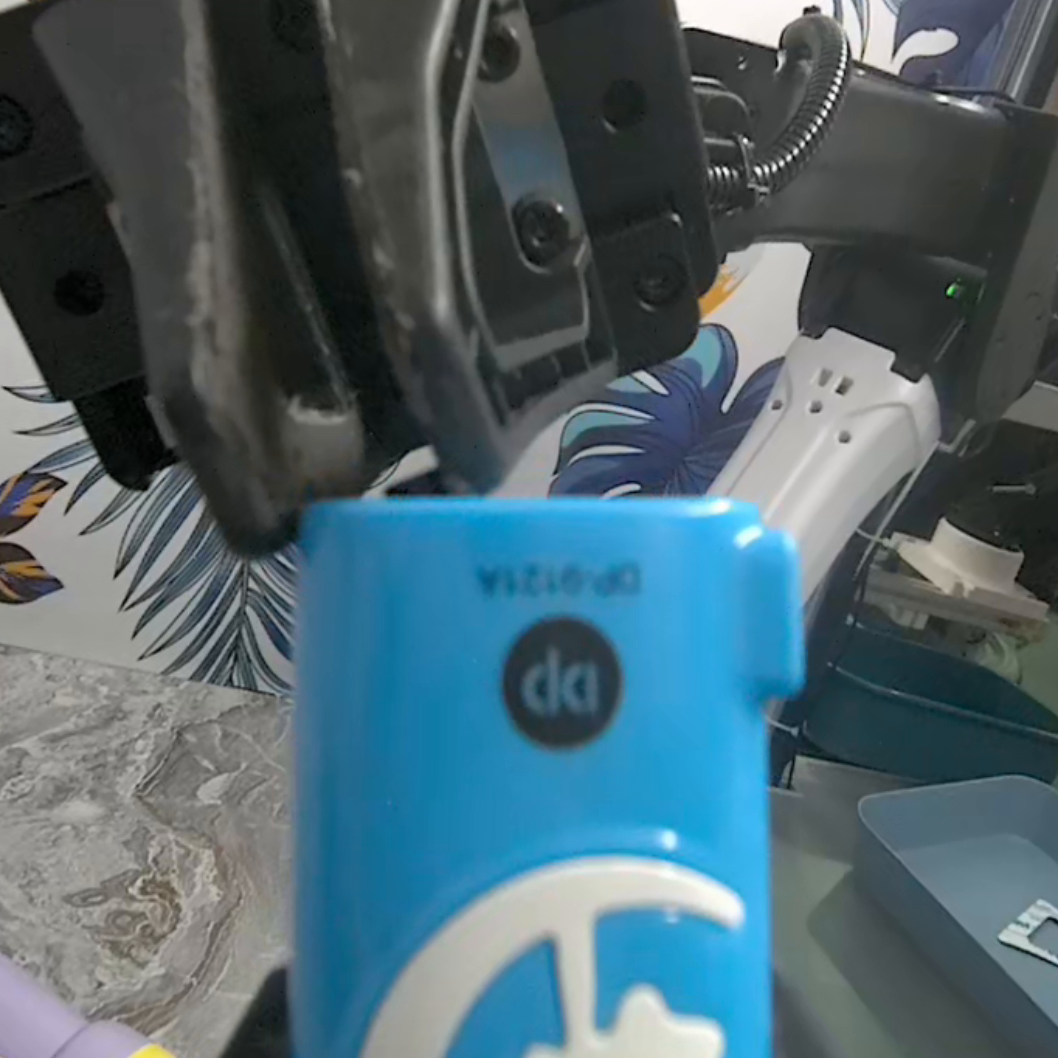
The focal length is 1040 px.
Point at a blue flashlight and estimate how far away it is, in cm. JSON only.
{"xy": [528, 1010], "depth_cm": 6.1}
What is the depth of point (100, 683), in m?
0.60
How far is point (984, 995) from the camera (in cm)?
56.2
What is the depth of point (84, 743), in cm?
54.9
